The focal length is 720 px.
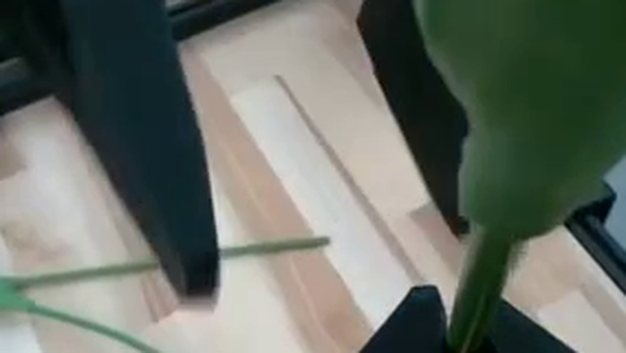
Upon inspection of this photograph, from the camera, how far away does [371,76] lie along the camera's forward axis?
53.5 cm

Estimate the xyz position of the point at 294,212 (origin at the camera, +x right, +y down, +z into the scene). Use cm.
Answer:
(-1.1, 2.4, 47.4)

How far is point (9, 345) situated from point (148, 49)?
40.6 centimetres

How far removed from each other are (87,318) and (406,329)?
1.293ft

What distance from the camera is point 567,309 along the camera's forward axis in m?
0.41

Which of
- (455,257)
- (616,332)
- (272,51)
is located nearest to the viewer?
(616,332)

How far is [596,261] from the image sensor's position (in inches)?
16.88

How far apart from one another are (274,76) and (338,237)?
0.490 feet

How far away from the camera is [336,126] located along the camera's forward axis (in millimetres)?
513

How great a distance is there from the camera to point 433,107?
0.11m

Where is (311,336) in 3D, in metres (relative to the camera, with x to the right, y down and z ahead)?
(0.000, 0.095, 0.423)

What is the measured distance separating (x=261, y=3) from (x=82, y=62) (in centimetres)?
51.3

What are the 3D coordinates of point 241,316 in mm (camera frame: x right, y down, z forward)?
(-42, 85, 436)

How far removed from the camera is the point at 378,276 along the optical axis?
0.44 m

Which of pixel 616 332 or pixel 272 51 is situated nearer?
pixel 616 332

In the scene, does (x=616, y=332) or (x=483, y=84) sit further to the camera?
(x=616, y=332)

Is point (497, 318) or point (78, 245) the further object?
point (78, 245)

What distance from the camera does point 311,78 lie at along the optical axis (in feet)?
1.77

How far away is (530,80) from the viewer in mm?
67

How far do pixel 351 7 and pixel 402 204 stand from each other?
0.629 feet

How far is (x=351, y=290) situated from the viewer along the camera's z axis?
43.7cm

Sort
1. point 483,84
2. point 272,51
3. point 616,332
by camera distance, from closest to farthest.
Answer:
point 483,84 < point 616,332 < point 272,51
